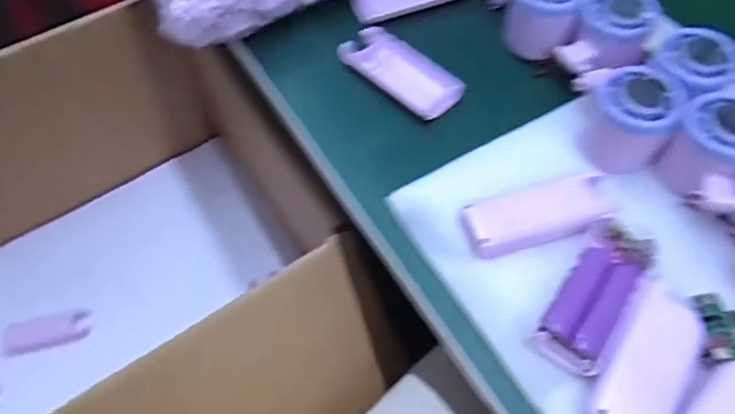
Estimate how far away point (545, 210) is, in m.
0.368
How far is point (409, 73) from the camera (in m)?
0.455
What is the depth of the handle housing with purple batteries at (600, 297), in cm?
34.5
